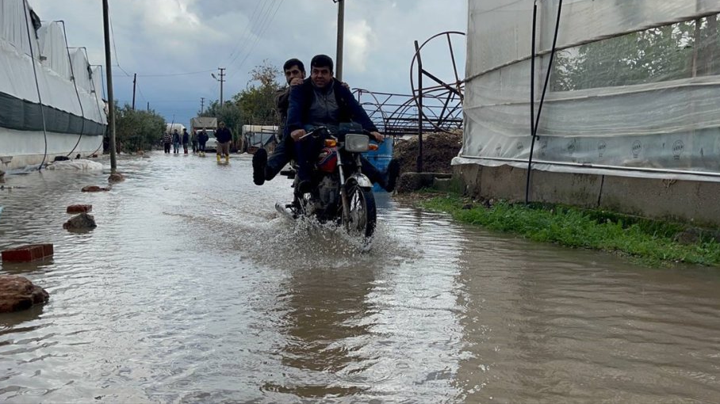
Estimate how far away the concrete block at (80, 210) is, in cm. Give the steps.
Endpoints: (66, 210), (92, 207)
Real size ≈ 32.8 cm
Size in pixels = √((92 - 66)² + (210 - 207)²) = 26 px
Focal length ≈ 590 px
Depth = focal length × real size / size in pixels = 590 × 32.8 / 26 = 744.3 cm
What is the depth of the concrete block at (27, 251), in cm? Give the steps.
Endpoints: (1, 256), (53, 250)
Real size ≈ 39.9 cm
Size in pixels = √((53 - 1)² + (256 - 250)²) = 52 px
Depth = focal length × real size / size in pixels = 590 × 39.9 / 52 = 452.7 cm
